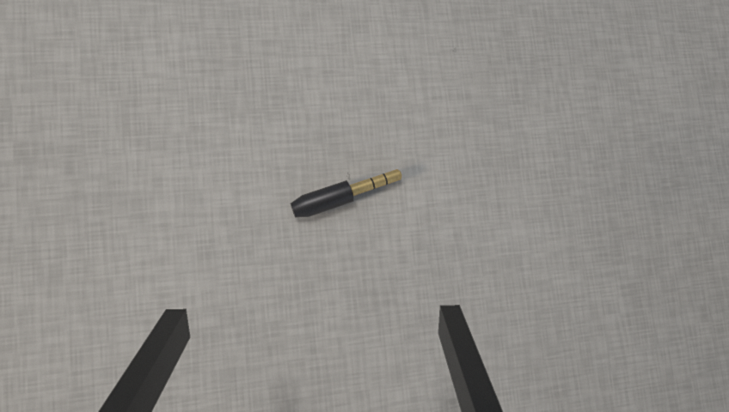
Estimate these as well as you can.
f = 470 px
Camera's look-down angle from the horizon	78°
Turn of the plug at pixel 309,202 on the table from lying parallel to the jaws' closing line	20°
